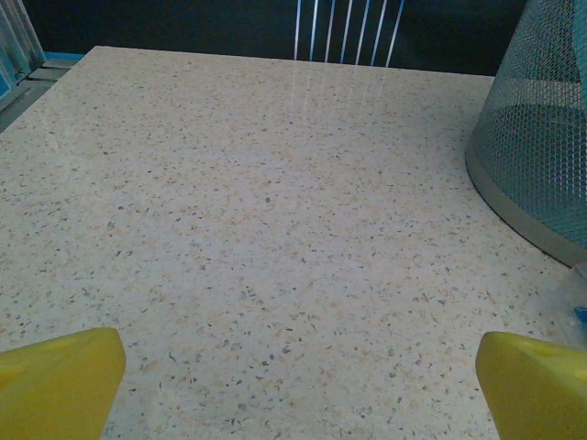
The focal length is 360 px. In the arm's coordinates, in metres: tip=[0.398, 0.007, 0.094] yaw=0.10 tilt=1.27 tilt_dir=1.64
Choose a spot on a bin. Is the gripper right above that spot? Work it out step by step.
Bin: pixel (541, 156)
Spot straight below the gripper: (281, 438)
Error right in the image: about 0.154 m
Error up in the image: about 0.146 m
Image right, in the arm's axes = (cos(yaw), sin(yaw)) = (cos(0.10), sin(0.10)) = (0.995, 0.100)
Image up, in the arm's axes = (-sin(yaw), cos(yaw)) = (-0.100, 0.995)
Move = error right * image right + error up * image up = 0.154 * (0.995, 0.100) + 0.146 * (-0.100, 0.995) = (0.139, 0.161) m
New position = tip + move = (0.398, 0.007) + (0.139, 0.161) = (0.537, 0.168) m
Distance to move = sqrt(0.139^2 + 0.161^2) = 0.213 m
Lined up (within 0.02 m)? 0.213 >= 0.02, so no
